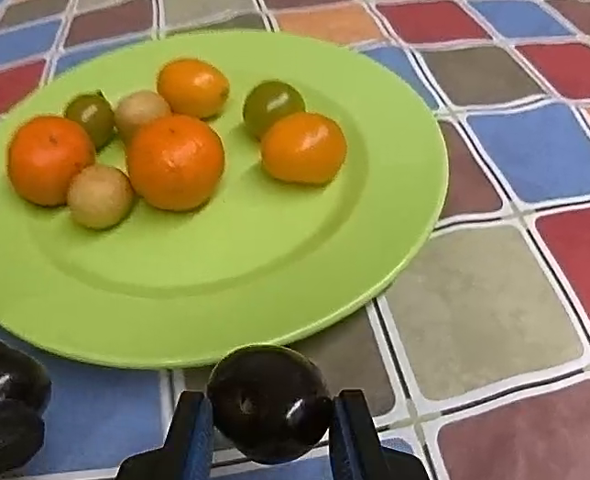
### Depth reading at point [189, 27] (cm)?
36.3 centimeters.

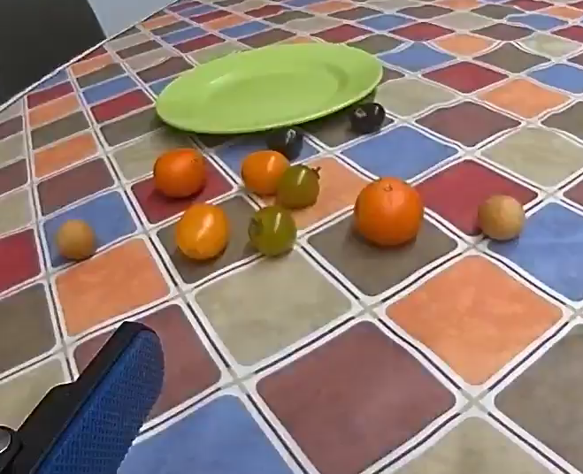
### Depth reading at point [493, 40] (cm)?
57.6 centimeters.

